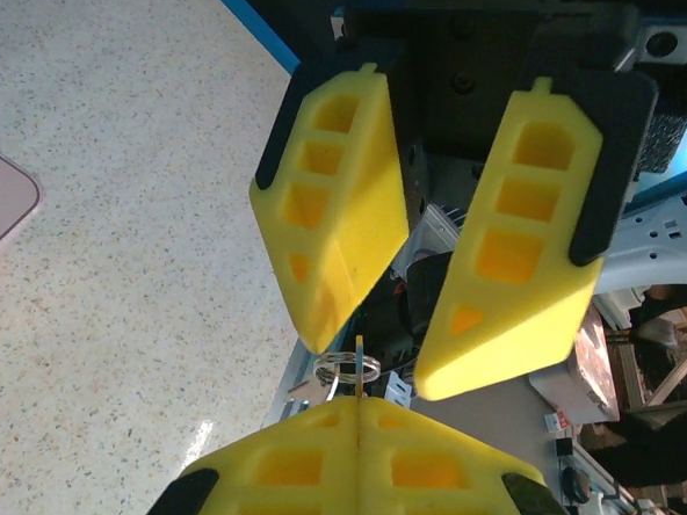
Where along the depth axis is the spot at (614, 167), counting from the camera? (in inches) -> Estimated at 3.1 in.
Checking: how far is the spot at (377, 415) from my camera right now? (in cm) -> Roughly 8.1 cm.
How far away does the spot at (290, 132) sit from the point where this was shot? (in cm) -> Around 10.9 cm.
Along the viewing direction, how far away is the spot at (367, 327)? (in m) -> 0.510 m.
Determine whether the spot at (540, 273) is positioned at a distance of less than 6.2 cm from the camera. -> no
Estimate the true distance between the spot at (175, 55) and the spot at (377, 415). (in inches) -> 19.9 in
